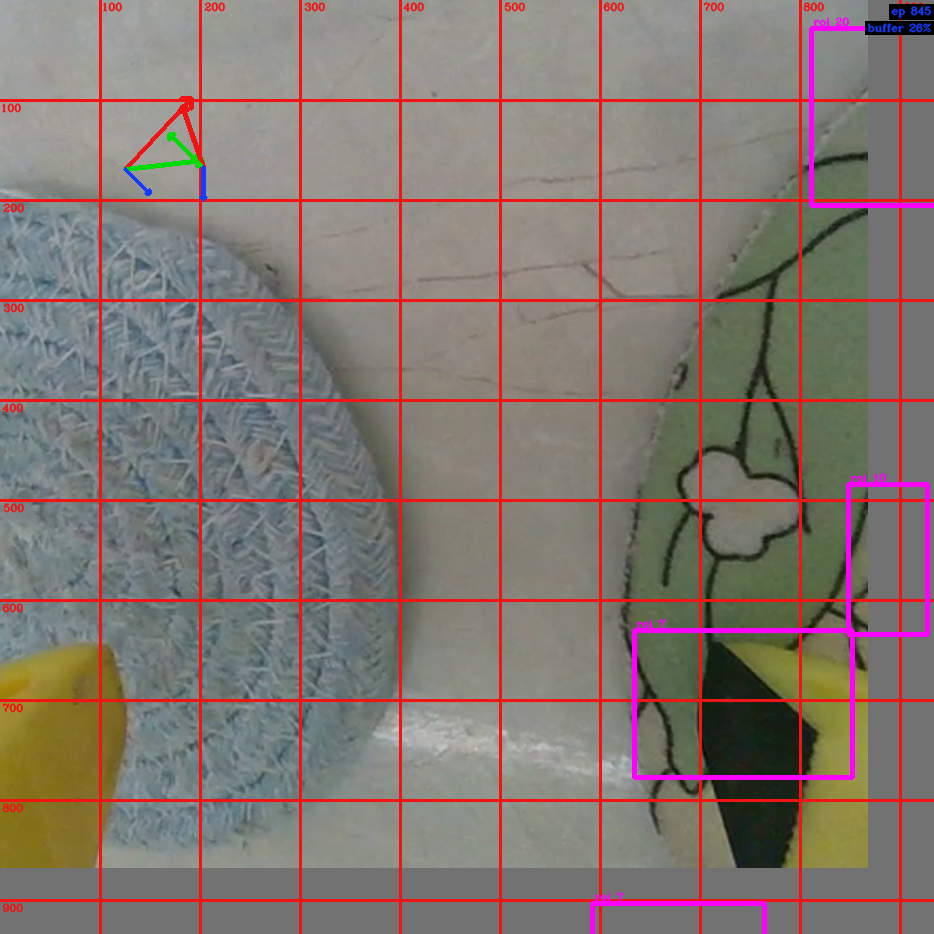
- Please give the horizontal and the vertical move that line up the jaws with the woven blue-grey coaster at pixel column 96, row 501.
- left: 1.8 in and up: 0.2 in
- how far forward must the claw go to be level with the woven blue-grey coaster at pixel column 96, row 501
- approx. 1.2 in
